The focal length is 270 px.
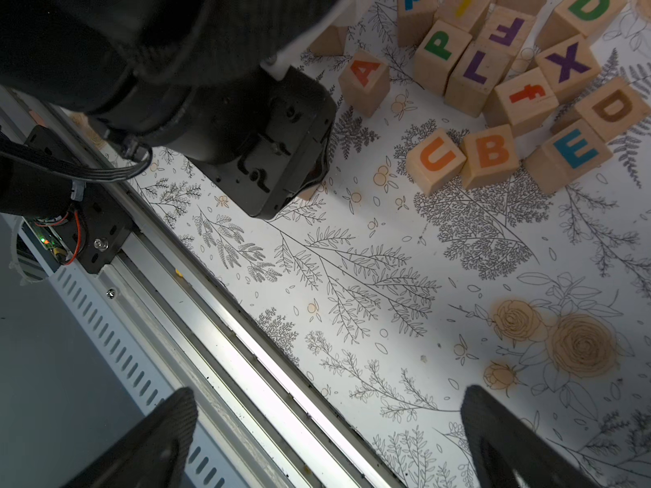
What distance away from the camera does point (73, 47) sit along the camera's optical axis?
7.0 centimetres

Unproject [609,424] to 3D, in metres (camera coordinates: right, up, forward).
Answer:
(0.185, -0.110, 0.176)

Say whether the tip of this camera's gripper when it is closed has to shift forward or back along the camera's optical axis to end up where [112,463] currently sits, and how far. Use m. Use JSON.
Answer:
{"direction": "back", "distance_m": 0.031}

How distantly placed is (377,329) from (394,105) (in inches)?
6.95

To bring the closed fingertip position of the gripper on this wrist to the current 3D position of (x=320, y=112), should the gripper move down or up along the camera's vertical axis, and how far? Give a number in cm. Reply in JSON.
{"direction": "up", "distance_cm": 10.8}

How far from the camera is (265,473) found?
22.9 cm

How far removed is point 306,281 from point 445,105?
17.9 cm

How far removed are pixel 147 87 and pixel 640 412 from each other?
0.31m

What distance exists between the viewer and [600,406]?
178mm

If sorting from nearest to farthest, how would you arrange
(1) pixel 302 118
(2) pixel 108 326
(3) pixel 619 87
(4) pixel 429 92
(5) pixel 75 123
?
(1) pixel 302 118 → (3) pixel 619 87 → (4) pixel 429 92 → (2) pixel 108 326 → (5) pixel 75 123

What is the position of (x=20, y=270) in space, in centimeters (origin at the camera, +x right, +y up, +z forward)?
(-36.6, -3.0, 32.8)

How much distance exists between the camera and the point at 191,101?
0.327 ft

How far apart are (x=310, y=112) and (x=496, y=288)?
17.6cm

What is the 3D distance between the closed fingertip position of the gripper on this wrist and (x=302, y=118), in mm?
110

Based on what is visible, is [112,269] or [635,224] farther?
[112,269]

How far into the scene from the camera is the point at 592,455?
0.18 meters

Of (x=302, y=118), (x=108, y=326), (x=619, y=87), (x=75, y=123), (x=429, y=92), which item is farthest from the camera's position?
(x=75, y=123)

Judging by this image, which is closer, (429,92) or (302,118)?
(302,118)

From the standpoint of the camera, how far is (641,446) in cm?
17.0

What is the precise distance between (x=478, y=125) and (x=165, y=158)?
0.30 meters

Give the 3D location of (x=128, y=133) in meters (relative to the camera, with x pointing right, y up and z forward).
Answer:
(-0.076, 0.040, 0.106)

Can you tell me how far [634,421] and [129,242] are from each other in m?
0.44

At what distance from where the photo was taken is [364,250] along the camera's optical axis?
0.23 meters

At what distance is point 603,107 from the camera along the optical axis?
17.1cm

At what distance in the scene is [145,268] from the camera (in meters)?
0.29

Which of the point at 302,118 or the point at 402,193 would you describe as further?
the point at 402,193

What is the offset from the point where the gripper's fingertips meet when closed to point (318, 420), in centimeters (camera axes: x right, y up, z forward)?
(-0.6, -8.4, 12.9)
